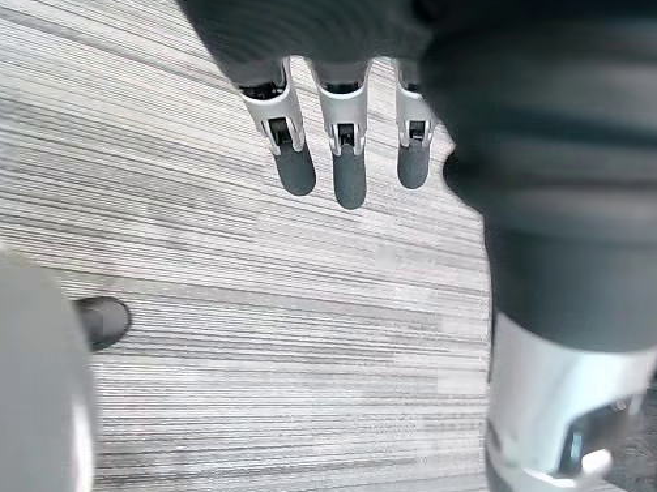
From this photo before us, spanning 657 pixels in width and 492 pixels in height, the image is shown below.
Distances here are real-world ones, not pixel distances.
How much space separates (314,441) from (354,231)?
303 mm

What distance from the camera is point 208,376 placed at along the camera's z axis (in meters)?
0.499

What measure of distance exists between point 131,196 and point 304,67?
0.304 metres

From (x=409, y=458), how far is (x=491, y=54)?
2.147 ft

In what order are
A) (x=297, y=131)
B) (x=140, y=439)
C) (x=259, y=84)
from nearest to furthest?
(x=259, y=84) → (x=297, y=131) → (x=140, y=439)

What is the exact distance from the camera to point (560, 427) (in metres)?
0.070

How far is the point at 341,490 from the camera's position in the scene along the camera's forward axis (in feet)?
1.788

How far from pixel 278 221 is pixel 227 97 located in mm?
178

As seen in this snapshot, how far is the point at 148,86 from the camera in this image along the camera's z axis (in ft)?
1.705

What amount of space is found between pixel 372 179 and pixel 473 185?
0.572 m

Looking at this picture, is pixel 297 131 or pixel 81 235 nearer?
pixel 297 131

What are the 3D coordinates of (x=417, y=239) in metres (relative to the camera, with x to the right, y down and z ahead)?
(0.148, -0.011, 0.641)

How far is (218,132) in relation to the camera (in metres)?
0.543

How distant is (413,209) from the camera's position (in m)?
0.645

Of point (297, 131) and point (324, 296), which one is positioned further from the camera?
point (324, 296)

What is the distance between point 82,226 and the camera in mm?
471

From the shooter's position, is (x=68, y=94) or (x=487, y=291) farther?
(x=487, y=291)

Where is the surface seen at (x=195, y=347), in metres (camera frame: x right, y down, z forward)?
(-0.161, 0.125, 0.497)

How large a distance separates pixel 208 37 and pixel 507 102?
2.26 inches

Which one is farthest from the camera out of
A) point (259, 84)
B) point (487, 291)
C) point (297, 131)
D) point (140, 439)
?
point (487, 291)

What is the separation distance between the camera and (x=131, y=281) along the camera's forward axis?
0.481 m

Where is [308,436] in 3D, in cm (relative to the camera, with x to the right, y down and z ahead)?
(-2.6, 26.1, 53.6)

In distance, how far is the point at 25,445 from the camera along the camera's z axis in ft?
0.598
